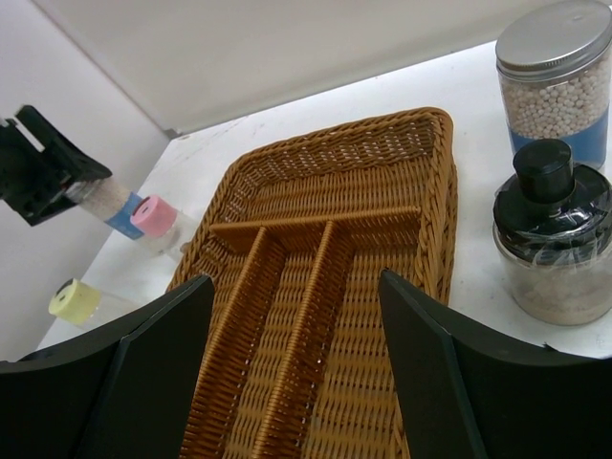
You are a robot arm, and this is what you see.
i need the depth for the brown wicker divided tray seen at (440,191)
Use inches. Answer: 11.6 inches.
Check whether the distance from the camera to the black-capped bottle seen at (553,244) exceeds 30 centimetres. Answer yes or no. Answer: No.
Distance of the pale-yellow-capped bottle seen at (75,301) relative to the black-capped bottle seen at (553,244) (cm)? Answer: 46.8 centimetres.
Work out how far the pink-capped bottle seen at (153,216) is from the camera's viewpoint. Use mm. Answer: 448 millimetres.
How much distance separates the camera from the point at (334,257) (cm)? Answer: 34.4 centimetres.
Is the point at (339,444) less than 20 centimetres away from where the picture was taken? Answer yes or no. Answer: No.
